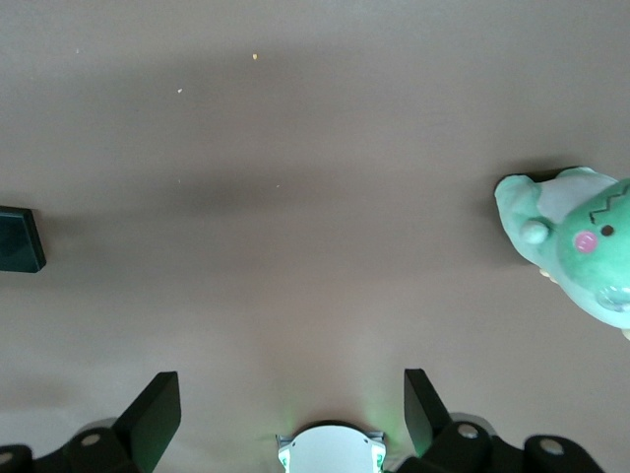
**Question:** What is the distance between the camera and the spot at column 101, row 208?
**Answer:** About 17.4 inches from the camera.

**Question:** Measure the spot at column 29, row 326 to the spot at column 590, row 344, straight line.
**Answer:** I'd say 31.7 inches.

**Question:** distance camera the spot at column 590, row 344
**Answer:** Looks like 21.3 inches.

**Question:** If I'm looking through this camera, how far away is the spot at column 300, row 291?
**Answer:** Depth: 19.7 inches.

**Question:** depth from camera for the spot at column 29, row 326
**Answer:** Approximately 21.2 inches.

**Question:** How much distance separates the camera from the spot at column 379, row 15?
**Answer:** The camera is 13.4 inches from the spot at column 379, row 15.

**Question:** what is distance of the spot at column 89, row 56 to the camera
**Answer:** The depth is 14.2 inches.

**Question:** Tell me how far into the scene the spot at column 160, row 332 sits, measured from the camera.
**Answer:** Depth: 21.3 inches.

